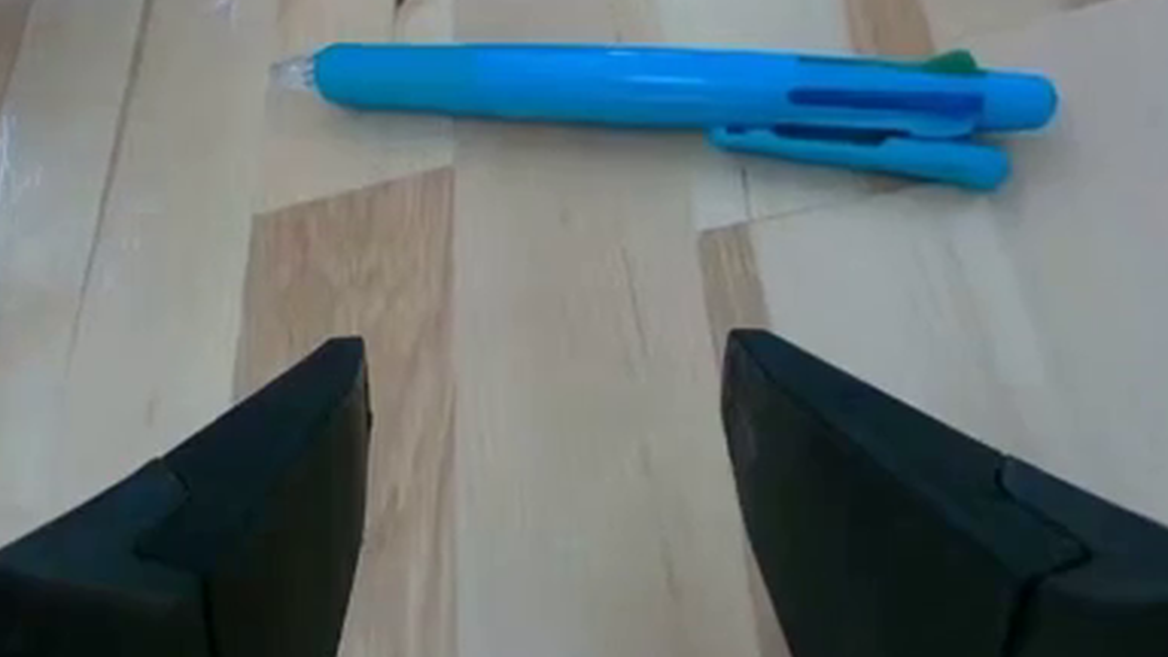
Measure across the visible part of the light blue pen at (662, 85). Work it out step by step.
Actual size ≈ 12.9 cm
Edges: (333, 43), (1024, 132)
Size in pixels = √((1024 - 333)² + (132 - 43)²) = 697 px
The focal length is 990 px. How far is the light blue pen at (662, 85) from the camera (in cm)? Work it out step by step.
Distance from the camera = focal length · actual size / size in pixels = 990 · 12.9 / 697 = 18.3 cm
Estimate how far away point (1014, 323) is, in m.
0.137
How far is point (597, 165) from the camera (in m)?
0.178
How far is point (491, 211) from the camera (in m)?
0.182
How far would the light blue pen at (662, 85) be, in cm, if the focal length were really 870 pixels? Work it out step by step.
Distance from the camera = focal length · actual size / size in pixels = 870 · 12.9 / 697 = 16.1 cm
